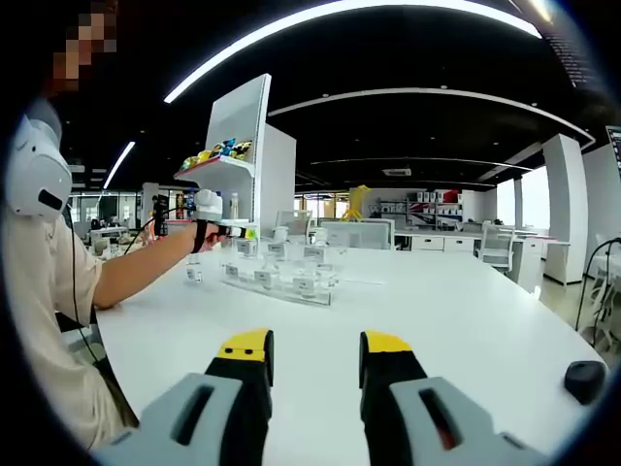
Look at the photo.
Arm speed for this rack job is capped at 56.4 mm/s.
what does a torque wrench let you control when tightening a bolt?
the tightening torque applied
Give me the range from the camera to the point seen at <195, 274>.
I'd say 50.0 cm.
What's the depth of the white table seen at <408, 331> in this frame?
It's 29.0 cm away.
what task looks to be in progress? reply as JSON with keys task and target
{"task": "handling or placing small clear items at a rack", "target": "clear labelled rack on the table"}
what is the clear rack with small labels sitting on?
the white table
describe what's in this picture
A wide-angle view from a gripper with two yellow-tipped jaws over a white table, with a person at the left reaching toward clear labelled items in an open office or lab.
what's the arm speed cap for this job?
56.4 mm/s
